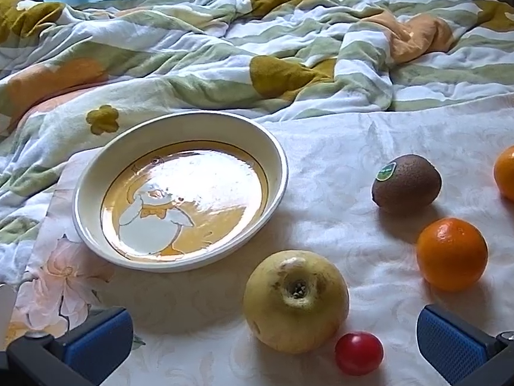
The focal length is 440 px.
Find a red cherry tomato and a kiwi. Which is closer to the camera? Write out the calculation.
Red cherry tomato: at (359, 353), depth ≈ 27.4 cm
Kiwi: at (405, 184), depth ≈ 35.6 cm
Comparison: 27.4 < 35.6
Closer: red cherry tomato
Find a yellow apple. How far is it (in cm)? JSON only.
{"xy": [295, 300], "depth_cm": 27.1}
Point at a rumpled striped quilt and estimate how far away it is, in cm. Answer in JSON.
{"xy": [154, 49], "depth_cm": 93.8}
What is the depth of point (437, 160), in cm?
42.0
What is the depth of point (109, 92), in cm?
80.8
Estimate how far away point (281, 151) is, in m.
0.390
